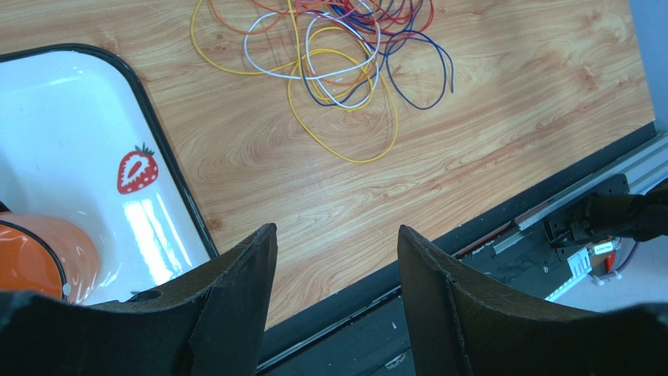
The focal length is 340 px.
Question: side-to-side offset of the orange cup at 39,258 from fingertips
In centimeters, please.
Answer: 17.2 cm to the left

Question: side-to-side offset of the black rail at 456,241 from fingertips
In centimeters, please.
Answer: 14.9 cm to the right

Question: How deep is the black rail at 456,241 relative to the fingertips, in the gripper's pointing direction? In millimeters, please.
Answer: 147 mm

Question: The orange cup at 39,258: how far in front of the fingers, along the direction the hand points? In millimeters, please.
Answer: 12 mm

